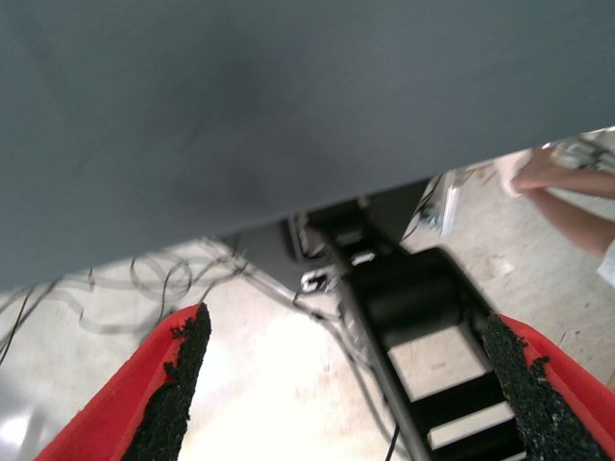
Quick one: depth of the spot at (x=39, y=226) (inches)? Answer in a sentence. The spot at (x=39, y=226) sits 7.2 in from the camera.
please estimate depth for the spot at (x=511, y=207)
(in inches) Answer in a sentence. Measured from the camera, the spot at (x=511, y=207) is 62.0 in away.
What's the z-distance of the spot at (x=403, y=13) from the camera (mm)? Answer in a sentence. The spot at (x=403, y=13) lies at roughly 179 mm from the camera.
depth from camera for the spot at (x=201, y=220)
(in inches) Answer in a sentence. The camera sees the spot at (x=201, y=220) at a depth of 8.2 in.
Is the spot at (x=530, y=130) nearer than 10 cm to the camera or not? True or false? False.
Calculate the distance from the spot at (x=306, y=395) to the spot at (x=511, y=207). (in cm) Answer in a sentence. The straight-line distance between the spot at (x=306, y=395) and the spot at (x=511, y=207) is 129.0 cm.
